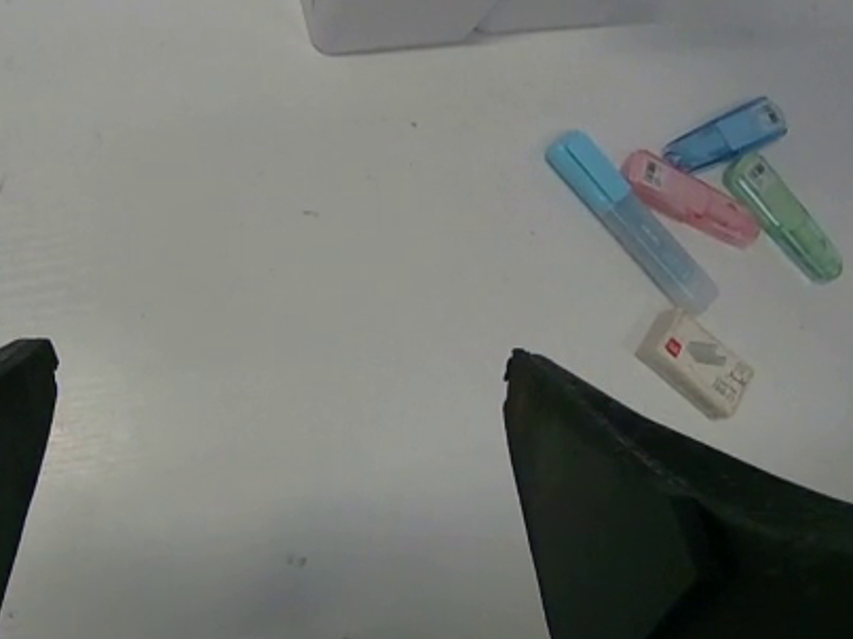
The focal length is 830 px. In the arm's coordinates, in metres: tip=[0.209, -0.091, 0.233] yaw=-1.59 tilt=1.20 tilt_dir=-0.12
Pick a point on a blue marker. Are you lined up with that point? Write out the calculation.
Blue marker: pixel (577, 159)
Where the gripper would land, going straight down: (165, 462)
Offset right in the image ≈ 0.201 m
Offset up in the image ≈ 0.158 m
Image right, in the arm's axes = (cos(yaw), sin(yaw)) = (cos(-1.59), sin(-1.59)) = (-0.019, -1.000)
Image up, in the arm's axes = (-sin(yaw), cos(yaw)) = (1.000, -0.019)
Move = offset right × image right + offset up × image up = 0.201 × (-0.019, -1.000) + 0.158 × (1.000, -0.019) = (0.154, -0.204) m
Target = tip + move = (0.209, -0.091) + (0.154, -0.204) = (0.363, -0.295) m
Length of the move = √(0.154² + (-0.204)²) = 0.256 m
Lined up (within 0.02 m)? 0.256 ≥ 0.02, so no
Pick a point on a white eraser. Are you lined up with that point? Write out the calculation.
White eraser: pixel (680, 353)
Where the gripper would land, going straight down: (165, 462)
Offset right in the image ≈ 0.252 m
Offset up in the image ≈ 0.058 m
Image right, in the arm's axes = (cos(yaw), sin(yaw)) = (cos(-1.59), sin(-1.59)) = (-0.019, -1.000)
Image up, in the arm's axes = (-sin(yaw), cos(yaw)) = (1.000, -0.019)
Move = offset right × image right + offset up × image up = 0.252 × (-0.019, -1.000) + 0.058 × (1.000, -0.019) = (0.053, -0.253) m
Target = tip + move = (0.209, -0.091) + (0.053, -0.253) = (0.262, -0.344) m
Length of the move = √(0.053² + (-0.253)²) = 0.258 m
Lined up (within 0.02 m)? 0.258 ≥ 0.02, so no
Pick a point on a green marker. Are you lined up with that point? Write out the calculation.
Green marker: pixel (752, 180)
Where the gripper would land, going straight down: (165, 462)
Offset right in the image ≈ 0.312 m
Offset up in the image ≈ 0.159 m
Image right, in the arm's axes = (cos(yaw), sin(yaw)) = (cos(-1.59), sin(-1.59)) = (-0.019, -1.000)
Image up, in the arm's axes = (-sin(yaw), cos(yaw)) = (1.000, -0.019)
Move = offset right × image right + offset up × image up = 0.312 × (-0.019, -1.000) + 0.159 × (1.000, -0.019) = (0.153, -0.315) m
Target = tip + move = (0.209, -0.091) + (0.153, -0.315) = (0.362, -0.406) m
Length of the move = √(0.153² + (-0.315)²) = 0.350 m
Lined up (within 0.02 m)? 0.350 ≥ 0.02, so no
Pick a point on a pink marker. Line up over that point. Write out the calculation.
Pink marker: pixel (672, 190)
Where the gripper would land, going straight down: (165, 462)
Offset right in the image ≈ 0.259 m
Offset up in the image ≈ 0.147 m
Image right, in the arm's axes = (cos(yaw), sin(yaw)) = (cos(-1.59), sin(-1.59)) = (-0.019, -1.000)
Image up, in the arm's axes = (-sin(yaw), cos(yaw)) = (1.000, -0.019)
Move = offset right × image right + offset up × image up = 0.259 × (-0.019, -1.000) + 0.147 × (1.000, -0.019) = (0.142, -0.262) m
Target = tip + move = (0.209, -0.091) + (0.142, -0.262) = (0.351, -0.353) m
Length of the move = √(0.142² + (-0.262)²) = 0.298 m
Lined up already (within 0.02 m)? 0.298 ≥ 0.02, so no
